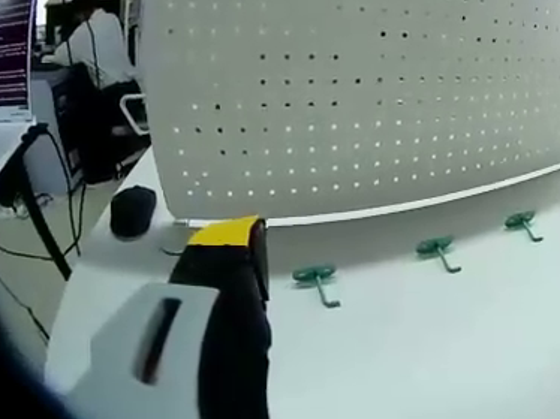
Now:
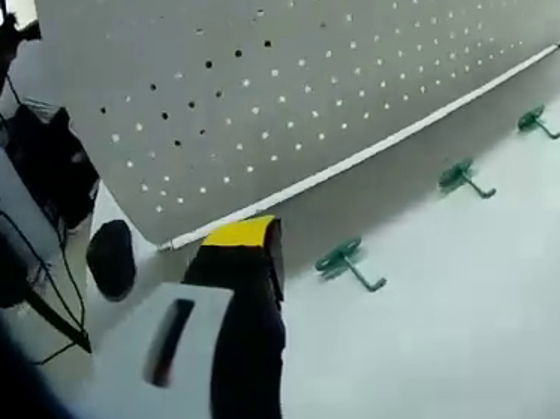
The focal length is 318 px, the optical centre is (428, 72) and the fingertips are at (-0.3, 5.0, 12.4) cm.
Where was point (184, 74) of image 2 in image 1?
[244, 106]
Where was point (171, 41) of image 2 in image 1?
[240, 77]
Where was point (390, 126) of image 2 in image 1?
[391, 196]
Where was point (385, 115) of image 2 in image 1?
[393, 186]
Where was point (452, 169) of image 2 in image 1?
[431, 242]
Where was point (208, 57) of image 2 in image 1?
[266, 100]
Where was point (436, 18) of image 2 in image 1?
[472, 116]
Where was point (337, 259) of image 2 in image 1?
[311, 276]
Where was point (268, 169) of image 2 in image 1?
[286, 198]
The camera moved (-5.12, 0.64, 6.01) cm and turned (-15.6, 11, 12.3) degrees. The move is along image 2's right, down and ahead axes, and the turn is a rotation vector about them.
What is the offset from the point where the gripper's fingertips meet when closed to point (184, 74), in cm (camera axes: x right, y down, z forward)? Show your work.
In image 1: (244, 106)
Lens distortion: too large to triangulate
Depth ≈ 18.9 cm
Right of the camera ≈ -18.5 cm
Down from the camera ≈ 0.1 cm
From the fingertips = (right, down, depth) − fingertips = (-18.5, 0.1, 18.9) − (-0.3, 5.0, 12.4) = (-18.2, -4.9, 6.5) cm
If I closed now, would that point be between the fingertips? no
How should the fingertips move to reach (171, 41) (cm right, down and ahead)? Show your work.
In image 1: (240, 77)
Lens distortion: too large to triangulate
Depth ≈ 17.6 cm
Right of the camera ≈ -18.9 cm
Down from the camera ≈ -2.3 cm
From the fingertips = (right, down, depth) − fingertips = (-18.9, -2.3, 17.6) − (-0.3, 5.0, 12.4) = (-18.6, -7.3, 5.2) cm
If I closed now, would that point be between the fingertips? no
